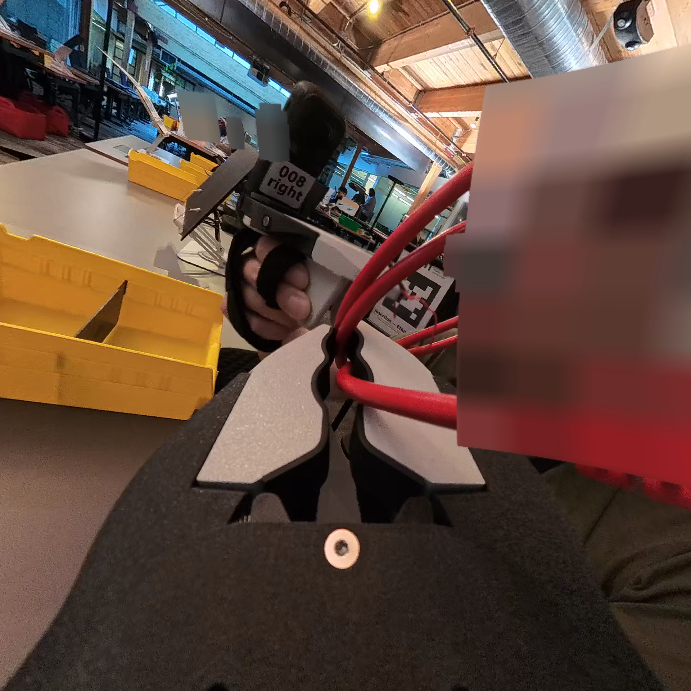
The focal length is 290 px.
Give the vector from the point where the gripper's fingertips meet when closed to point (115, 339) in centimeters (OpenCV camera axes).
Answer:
(-35.0, -0.1, 29.8)

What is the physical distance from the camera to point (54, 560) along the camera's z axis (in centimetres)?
22.5

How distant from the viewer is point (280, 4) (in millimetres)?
4192

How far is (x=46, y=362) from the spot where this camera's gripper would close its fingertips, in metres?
0.329

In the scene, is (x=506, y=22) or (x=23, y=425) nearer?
(x=23, y=425)

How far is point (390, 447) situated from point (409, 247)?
92.9 cm

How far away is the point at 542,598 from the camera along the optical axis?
0.045m

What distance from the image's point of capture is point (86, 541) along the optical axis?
242 mm

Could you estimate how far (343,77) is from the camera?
15.736 ft

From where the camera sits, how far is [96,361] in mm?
299

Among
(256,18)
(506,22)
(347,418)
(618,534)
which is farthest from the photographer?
(256,18)

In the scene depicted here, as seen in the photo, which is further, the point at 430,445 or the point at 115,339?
the point at 115,339

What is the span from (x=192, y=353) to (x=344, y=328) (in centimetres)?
46.4

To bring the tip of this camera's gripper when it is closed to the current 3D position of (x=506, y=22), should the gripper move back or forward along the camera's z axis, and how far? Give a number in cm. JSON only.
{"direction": "forward", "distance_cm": 195.5}

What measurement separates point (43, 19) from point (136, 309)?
647.9cm

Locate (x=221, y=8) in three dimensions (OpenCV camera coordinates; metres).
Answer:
(-1.782, -4.859, 4.180)

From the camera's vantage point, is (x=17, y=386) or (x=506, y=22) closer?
(x=17, y=386)

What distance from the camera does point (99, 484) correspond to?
0.916 feet

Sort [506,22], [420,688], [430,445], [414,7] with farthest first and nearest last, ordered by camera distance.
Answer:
[414,7]
[506,22]
[430,445]
[420,688]

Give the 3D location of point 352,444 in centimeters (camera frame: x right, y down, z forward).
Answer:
(0.2, 2.9, 8.6)

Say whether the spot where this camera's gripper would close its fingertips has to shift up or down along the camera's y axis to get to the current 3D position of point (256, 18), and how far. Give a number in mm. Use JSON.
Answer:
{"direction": "up", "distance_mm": 4875}

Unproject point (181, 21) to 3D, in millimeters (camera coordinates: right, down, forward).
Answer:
(-2722, -5388, 4825)

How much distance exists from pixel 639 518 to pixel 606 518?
0.078 feet

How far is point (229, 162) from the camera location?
934mm

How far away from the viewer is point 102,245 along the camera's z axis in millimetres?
719

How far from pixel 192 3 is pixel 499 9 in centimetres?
467.0

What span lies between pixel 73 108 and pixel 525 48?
582.2cm
